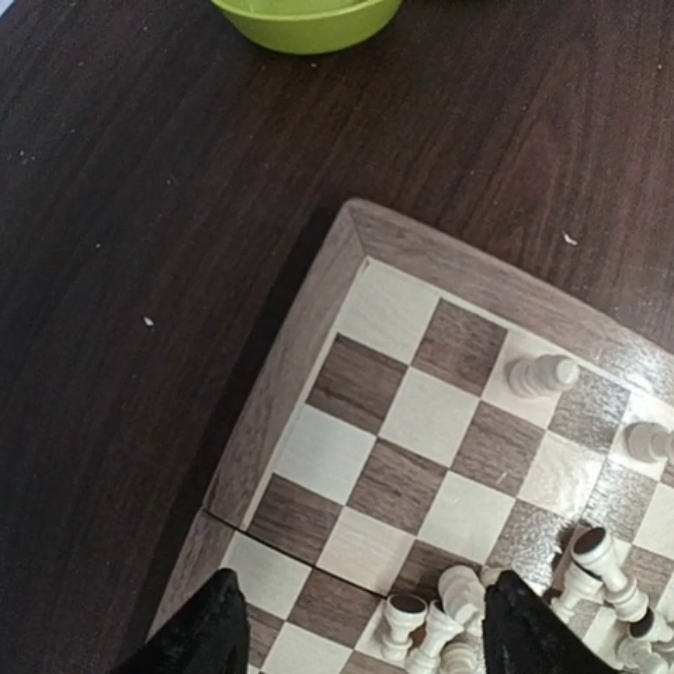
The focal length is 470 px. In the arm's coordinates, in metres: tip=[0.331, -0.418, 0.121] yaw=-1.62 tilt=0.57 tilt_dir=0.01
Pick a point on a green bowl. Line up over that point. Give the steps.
Green bowl: at (294, 27)
Where the gripper would land: (373, 518)
Error right in the image: about -0.035 m
Error up in the image: about 0.209 m
Image right, in the arm's axes = (cos(yaw), sin(yaw)) = (cos(-1.62), sin(-1.62)) = (-0.049, -0.999)
Image up, in the arm's axes = (-sin(yaw), cos(yaw)) = (0.999, -0.049)
Move = error right * image right + error up * image up = -0.035 * (-0.049, -0.999) + 0.209 * (0.999, -0.049) = (0.211, 0.025) m
New position = tip + move = (0.331, -0.418) + (0.211, 0.025) = (0.542, -0.393) m
Distance to move = sqrt(0.211^2 + 0.025^2) = 0.212 m
Lined up already (within 0.02 m)? 0.212 >= 0.02, so no
